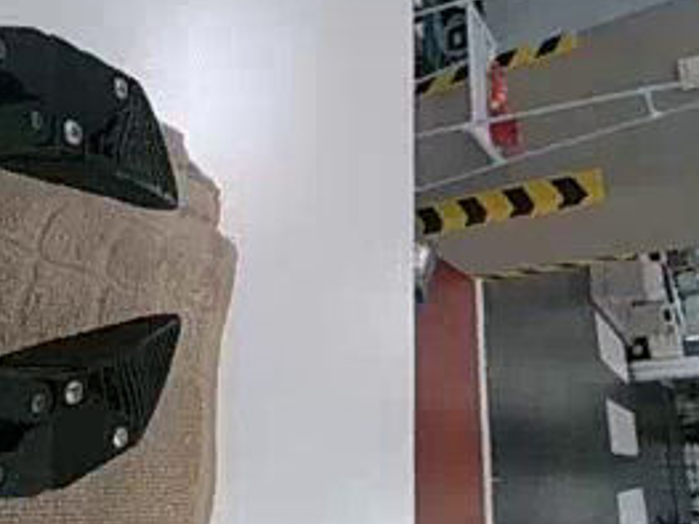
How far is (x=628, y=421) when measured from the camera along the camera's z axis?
22.514 ft

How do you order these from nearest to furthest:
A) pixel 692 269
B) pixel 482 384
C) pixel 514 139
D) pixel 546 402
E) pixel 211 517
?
pixel 211 517, pixel 514 139, pixel 482 384, pixel 546 402, pixel 692 269

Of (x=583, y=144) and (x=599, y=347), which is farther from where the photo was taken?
(x=599, y=347)

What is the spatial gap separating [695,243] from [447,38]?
1.40 meters

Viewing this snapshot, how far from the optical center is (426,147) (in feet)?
7.93

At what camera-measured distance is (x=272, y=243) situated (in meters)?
0.40

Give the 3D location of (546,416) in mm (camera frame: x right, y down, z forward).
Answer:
(1388, 1087, 3999)

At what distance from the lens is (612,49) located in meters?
2.12

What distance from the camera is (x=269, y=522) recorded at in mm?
353

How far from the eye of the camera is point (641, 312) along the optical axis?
7.40 metres

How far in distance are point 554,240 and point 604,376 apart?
428.5 cm

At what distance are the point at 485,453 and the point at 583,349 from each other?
2884mm

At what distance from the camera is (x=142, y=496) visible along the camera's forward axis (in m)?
0.28

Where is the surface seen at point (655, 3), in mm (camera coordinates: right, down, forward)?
(1140, -962, 2076)

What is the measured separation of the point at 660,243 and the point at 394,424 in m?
2.33

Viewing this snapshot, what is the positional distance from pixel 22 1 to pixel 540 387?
4134 mm

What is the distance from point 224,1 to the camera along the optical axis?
0.39 m

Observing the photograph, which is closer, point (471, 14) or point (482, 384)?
point (471, 14)

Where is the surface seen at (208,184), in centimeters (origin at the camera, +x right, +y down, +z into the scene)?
(-8.3, -4.6, 34.6)

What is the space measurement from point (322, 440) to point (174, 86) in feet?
0.83

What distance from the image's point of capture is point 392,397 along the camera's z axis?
494 millimetres

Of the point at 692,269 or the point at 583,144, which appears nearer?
the point at 583,144

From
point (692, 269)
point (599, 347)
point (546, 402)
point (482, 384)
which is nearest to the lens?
point (482, 384)
